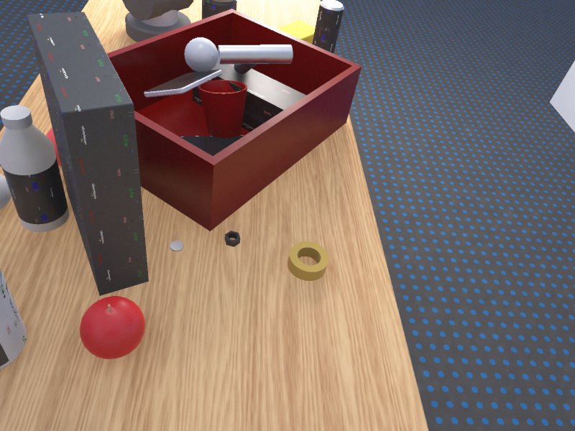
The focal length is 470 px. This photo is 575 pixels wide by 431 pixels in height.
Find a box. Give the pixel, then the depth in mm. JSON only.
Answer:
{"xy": [93, 146], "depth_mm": 426}

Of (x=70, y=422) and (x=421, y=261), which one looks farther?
(x=421, y=261)

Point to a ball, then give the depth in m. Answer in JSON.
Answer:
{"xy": [201, 54], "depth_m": 0.781}

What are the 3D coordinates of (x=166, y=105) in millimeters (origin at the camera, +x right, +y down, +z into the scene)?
(-224, -204, 874)

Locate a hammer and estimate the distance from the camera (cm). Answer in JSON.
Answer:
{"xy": [254, 55], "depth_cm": 70.3}

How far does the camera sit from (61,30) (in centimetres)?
49.1

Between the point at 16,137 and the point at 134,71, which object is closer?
the point at 16,137

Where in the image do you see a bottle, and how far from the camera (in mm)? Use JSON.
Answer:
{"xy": [31, 172], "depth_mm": 557}

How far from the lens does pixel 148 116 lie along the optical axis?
839 mm

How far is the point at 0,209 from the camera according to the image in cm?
62.4

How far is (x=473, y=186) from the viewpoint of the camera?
2.000m

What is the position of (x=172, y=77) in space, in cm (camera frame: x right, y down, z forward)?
(-21.3, -25.7, 87.9)

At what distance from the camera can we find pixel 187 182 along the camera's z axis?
0.638 m

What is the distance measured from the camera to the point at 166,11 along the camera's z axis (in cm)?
101.2

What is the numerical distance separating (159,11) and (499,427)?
4.307ft

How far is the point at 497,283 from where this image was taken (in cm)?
161.9

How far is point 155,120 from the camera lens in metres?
0.835

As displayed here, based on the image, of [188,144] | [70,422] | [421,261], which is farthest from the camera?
[421,261]

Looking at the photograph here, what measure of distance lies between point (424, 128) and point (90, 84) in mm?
2049

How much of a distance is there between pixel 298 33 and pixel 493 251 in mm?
1103

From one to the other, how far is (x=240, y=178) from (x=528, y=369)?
1.174m
